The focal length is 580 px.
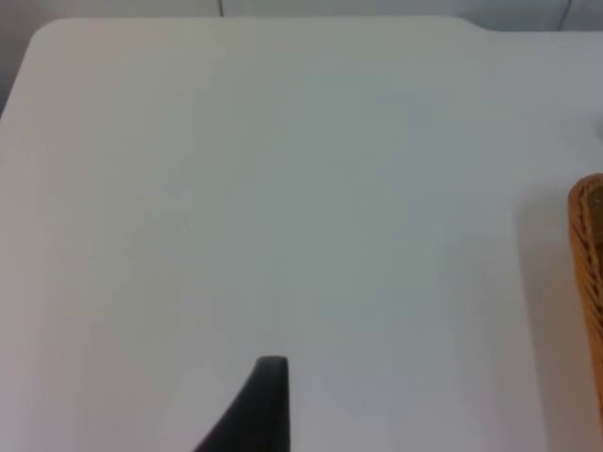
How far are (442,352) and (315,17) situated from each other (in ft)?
1.368

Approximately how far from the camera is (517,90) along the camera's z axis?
0.605m

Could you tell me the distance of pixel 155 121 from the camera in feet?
1.921

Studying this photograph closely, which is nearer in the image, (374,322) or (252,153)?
(374,322)

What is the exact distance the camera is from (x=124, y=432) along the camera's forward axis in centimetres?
42.3

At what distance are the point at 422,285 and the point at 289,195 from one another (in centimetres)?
14.7

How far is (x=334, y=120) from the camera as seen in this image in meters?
0.586

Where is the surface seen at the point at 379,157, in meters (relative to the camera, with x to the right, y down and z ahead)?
(0.071, -0.077, 0.559)

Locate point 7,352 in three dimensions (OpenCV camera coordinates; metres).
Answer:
(-0.233, 0.091, 0.455)

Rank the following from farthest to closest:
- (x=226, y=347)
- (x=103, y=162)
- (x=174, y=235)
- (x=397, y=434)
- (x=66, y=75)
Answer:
(x=66, y=75) > (x=103, y=162) > (x=174, y=235) > (x=226, y=347) > (x=397, y=434)

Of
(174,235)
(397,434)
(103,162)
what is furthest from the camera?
(103,162)

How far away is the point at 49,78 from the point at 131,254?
0.813 ft

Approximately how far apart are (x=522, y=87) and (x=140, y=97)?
15.63 inches

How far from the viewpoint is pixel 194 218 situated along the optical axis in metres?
0.522

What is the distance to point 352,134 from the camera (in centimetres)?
57.5

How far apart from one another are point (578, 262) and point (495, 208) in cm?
11.0

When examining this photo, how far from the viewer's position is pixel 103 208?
1.733 feet

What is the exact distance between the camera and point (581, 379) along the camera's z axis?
443 mm

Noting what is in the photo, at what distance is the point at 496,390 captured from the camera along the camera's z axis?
0.439m

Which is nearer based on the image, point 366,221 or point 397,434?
point 397,434

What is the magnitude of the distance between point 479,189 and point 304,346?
22.3 cm

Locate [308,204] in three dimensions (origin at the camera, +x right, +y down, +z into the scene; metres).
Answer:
(0.003, -0.029, 0.530)
